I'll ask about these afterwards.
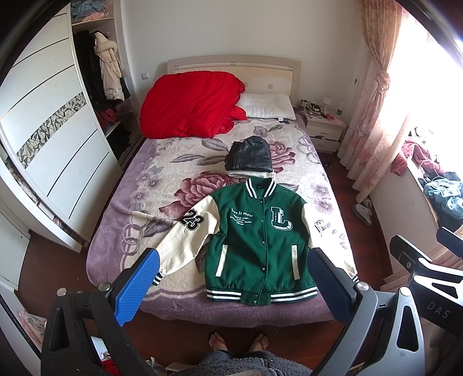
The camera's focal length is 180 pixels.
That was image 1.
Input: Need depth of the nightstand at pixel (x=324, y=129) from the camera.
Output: About 6.9 ft
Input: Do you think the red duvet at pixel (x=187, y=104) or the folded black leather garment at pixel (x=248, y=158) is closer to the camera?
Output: The folded black leather garment
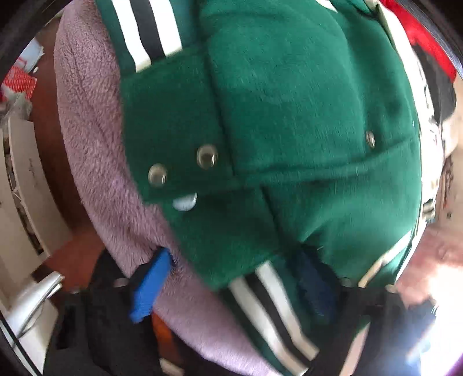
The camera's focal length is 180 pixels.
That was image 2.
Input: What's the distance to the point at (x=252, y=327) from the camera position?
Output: About 0.4 ft
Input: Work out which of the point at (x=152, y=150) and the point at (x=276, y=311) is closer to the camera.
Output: The point at (x=152, y=150)
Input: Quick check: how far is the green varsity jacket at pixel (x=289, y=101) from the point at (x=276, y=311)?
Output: About 0.5 ft
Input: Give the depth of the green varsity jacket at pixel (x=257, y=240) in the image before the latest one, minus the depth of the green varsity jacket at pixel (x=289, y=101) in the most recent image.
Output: 3.0 ft
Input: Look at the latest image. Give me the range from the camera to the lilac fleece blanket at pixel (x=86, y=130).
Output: About 0.3 ft
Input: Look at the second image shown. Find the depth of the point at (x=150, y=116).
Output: About 0.3 ft
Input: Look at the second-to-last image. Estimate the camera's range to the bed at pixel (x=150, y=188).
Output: About 4.3 ft
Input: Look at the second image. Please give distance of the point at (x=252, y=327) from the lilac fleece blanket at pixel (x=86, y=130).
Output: About 0.7 ft
